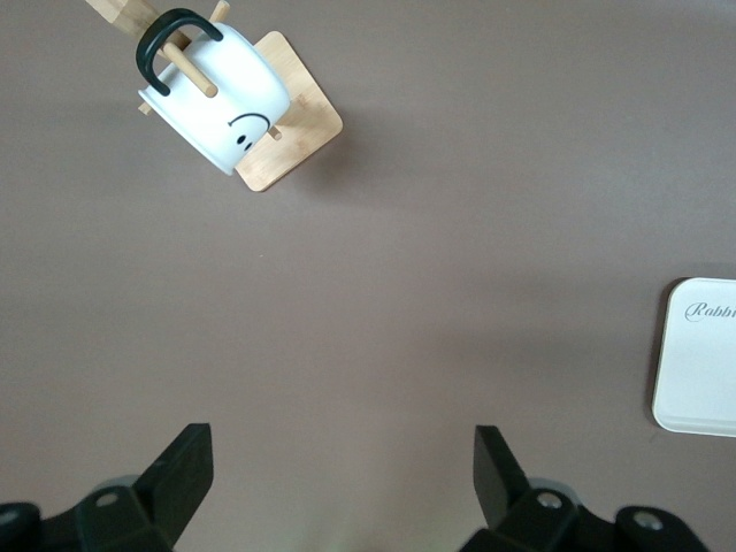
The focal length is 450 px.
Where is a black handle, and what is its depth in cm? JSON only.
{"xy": [177, 17], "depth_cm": 30.5}
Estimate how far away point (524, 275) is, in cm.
62.4
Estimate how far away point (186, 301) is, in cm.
67.1
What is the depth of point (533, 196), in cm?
60.8
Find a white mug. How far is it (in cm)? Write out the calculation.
Location: (223, 125)
Edges: (169, 123), (244, 39)
Span in pixels = sqrt((244 - 169)^2 + (123 - 39)^2) = 113 px
Real span ≈ 8.6 cm
Depth = focal length * real span / span in pixels = 450 * 8.6 / 113 = 34.2 cm
